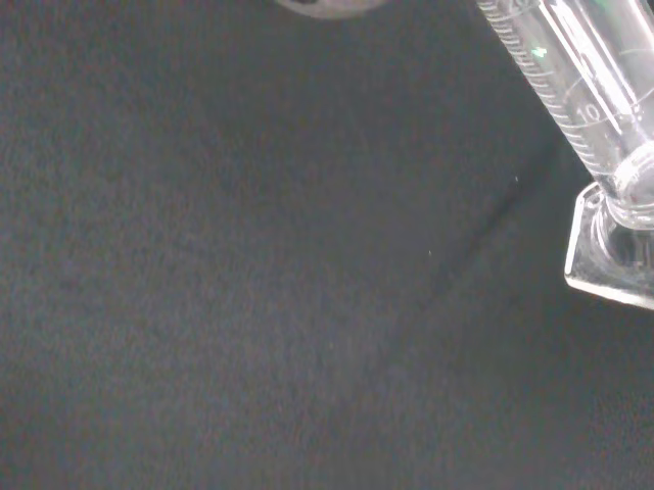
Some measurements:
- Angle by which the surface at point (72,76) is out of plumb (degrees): 90
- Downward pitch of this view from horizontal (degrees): 67
